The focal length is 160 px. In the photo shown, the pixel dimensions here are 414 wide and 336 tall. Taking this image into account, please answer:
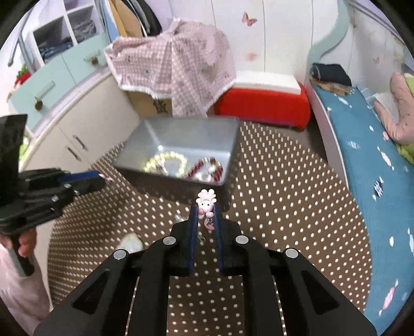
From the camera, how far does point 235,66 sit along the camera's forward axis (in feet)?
3.940

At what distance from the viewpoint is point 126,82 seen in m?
0.762

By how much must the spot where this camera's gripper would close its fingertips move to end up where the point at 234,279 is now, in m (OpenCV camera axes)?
(0.032, 0.082, 0.015)

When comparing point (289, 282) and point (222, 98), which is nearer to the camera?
point (289, 282)

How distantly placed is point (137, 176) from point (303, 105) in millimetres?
1250

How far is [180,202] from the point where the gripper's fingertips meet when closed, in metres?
0.086

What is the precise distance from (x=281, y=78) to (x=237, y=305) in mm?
1416

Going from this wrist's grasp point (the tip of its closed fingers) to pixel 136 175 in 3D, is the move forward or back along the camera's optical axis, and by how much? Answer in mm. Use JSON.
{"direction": "forward", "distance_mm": 48}

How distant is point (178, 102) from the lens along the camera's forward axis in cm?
74.7

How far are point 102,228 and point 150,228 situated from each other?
0.090 metres

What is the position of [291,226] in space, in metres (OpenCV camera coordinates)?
(0.107, 0.066, 0.166)

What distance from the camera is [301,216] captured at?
169 millimetres

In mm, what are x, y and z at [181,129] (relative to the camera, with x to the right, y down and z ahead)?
(-34, -63, 228)

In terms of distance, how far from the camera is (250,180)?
21.4 centimetres

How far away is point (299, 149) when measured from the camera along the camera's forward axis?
0.745 ft

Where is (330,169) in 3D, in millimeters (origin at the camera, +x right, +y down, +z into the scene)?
(198, -3, 195)

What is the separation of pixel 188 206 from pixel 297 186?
0.152 m

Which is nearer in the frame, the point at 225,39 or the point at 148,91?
the point at 148,91

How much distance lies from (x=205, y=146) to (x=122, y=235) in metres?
0.185

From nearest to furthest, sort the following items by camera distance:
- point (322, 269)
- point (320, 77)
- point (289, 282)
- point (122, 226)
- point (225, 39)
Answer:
point (289, 282), point (322, 269), point (122, 226), point (320, 77), point (225, 39)

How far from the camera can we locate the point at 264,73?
1125mm

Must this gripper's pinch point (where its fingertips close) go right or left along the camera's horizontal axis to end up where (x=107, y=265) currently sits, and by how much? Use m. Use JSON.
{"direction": "left", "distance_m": 0.043}

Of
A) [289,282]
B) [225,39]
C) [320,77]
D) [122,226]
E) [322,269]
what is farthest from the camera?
[225,39]

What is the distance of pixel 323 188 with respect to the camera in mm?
182

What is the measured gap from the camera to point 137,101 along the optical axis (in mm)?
936

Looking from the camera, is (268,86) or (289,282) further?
(268,86)
